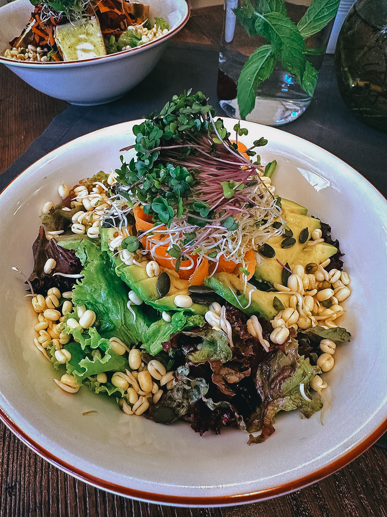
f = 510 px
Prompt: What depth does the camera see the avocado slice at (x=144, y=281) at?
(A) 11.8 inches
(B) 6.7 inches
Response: (A)

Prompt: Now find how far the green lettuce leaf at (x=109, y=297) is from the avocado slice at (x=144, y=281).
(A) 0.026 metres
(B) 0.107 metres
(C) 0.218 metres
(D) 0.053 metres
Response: (A)

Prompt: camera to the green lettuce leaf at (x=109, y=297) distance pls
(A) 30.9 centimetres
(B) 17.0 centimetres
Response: (A)

